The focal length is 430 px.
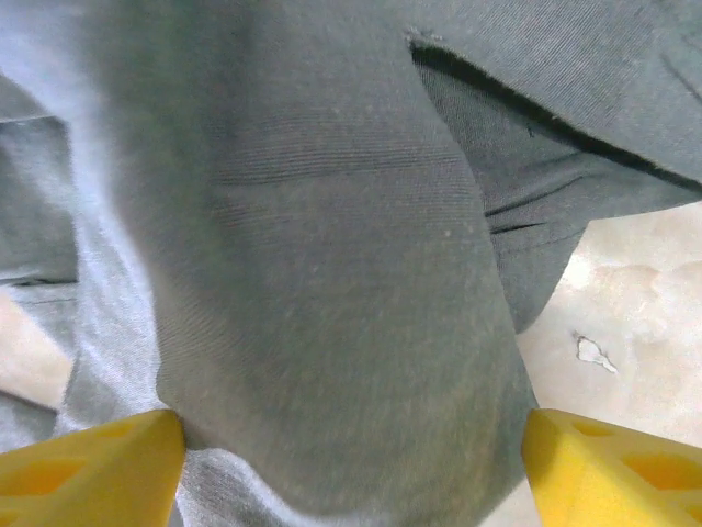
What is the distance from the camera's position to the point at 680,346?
0.130m

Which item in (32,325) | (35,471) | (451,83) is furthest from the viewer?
(32,325)

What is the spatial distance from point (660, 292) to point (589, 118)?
0.191 feet

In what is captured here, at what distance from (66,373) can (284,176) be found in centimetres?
10.6

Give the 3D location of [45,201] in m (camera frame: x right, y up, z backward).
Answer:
(-0.091, 0.020, -0.127)

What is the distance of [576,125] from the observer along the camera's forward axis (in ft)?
0.359

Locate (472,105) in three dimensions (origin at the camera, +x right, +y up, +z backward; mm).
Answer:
(32, 43, -115)

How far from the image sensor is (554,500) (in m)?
0.081

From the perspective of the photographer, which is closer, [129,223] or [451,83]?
[129,223]

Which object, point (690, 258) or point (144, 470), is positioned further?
point (690, 258)

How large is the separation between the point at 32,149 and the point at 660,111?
17.2 cm

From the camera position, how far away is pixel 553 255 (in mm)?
125

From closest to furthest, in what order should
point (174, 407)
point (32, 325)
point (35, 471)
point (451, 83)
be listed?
point (35, 471) → point (174, 407) → point (451, 83) → point (32, 325)

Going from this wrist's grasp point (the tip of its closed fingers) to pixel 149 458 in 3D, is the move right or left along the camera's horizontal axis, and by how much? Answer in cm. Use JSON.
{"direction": "left", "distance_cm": 3.8}

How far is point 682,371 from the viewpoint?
0.132 m

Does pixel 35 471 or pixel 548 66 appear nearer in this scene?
pixel 35 471

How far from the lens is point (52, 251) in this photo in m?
0.129

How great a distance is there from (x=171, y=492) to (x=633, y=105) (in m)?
0.142

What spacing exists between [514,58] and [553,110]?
0.64 inches

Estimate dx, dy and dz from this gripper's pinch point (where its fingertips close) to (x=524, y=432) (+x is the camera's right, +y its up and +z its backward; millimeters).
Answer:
(38, -1, -1)

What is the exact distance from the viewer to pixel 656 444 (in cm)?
7.3

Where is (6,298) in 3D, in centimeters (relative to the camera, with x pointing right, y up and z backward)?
(-10.9, -0.9, -13.5)

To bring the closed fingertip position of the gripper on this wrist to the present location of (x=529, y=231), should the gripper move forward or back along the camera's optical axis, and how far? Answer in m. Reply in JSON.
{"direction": "forward", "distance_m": 0.027}

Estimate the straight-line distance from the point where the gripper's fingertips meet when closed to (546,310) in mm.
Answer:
72

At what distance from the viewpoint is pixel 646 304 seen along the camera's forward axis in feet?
0.420

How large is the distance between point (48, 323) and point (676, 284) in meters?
0.192

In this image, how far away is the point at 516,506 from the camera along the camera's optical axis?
14.3 centimetres
